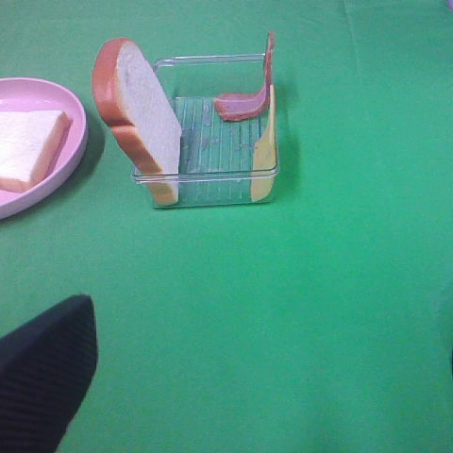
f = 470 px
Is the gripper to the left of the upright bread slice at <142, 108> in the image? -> no
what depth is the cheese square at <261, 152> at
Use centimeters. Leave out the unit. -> 47.6
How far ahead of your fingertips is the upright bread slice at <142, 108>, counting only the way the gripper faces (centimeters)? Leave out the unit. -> 31.5
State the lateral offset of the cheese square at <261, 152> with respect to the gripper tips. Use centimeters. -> left: 1.0
